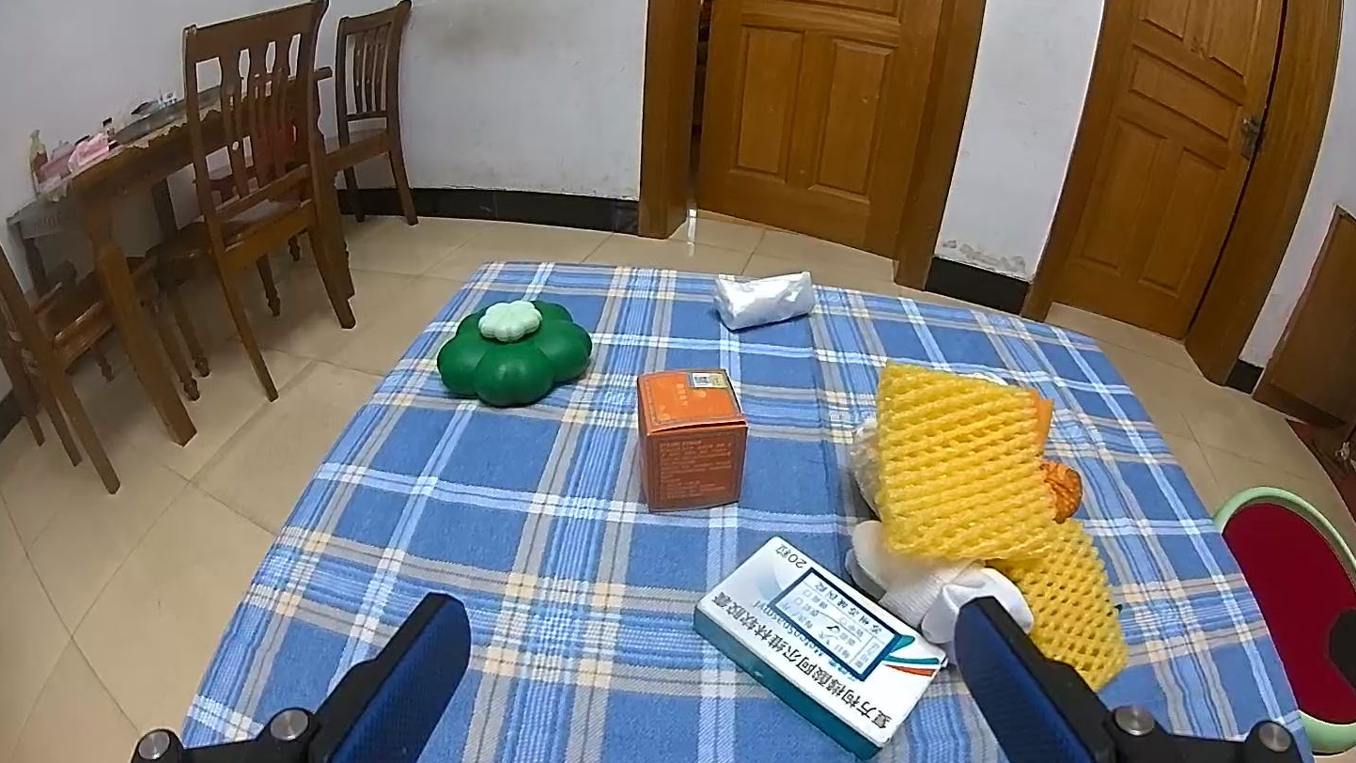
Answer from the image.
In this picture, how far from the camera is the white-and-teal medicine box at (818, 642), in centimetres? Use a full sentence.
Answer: The camera sees the white-and-teal medicine box at (818, 642) at a depth of 20.3 centimetres.
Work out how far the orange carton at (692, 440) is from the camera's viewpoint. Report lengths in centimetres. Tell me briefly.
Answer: The depth of the orange carton at (692, 440) is 24.7 centimetres.
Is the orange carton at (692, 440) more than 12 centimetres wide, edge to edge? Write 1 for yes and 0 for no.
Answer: 0
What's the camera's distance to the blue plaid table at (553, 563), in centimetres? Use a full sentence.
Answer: The estimated depth of the blue plaid table at (553, 563) from the camera is 24.5 centimetres.
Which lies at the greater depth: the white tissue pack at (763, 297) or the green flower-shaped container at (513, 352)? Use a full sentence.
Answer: Seen from the camera, of the white tissue pack at (763, 297) and the green flower-shaped container at (513, 352) the further one is the white tissue pack.
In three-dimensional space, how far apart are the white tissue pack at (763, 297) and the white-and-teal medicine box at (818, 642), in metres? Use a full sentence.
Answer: The white tissue pack at (763, 297) and the white-and-teal medicine box at (818, 642) are 0.263 metres apart.
